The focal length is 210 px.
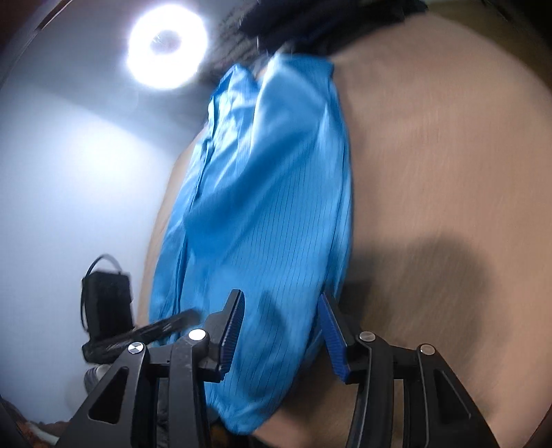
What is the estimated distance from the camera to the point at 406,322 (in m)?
0.111

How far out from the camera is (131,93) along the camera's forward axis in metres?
0.633

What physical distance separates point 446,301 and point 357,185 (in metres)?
0.111

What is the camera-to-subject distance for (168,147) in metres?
0.759

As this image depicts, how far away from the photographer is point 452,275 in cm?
9.8

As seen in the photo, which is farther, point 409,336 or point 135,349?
point 409,336

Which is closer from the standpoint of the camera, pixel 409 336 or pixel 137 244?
pixel 409 336

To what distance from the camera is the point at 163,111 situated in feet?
2.482

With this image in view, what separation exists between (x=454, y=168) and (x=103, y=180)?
34.23 inches

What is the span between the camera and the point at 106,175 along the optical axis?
1.821 feet

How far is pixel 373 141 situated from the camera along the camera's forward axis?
159mm

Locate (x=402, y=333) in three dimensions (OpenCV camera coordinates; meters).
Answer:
(0.078, 0.065, 0.111)

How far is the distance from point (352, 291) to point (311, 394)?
9.4 cm

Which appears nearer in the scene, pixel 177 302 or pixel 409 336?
pixel 409 336

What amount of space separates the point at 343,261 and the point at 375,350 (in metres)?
0.083

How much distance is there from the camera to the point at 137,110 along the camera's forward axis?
659 millimetres

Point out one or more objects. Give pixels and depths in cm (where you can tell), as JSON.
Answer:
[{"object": "tan table", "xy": [448, 179], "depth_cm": 10.9}, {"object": "bright ring lamp", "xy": [167, 41]}]

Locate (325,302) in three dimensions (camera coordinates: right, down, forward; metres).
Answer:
(0.023, 0.037, 0.107)
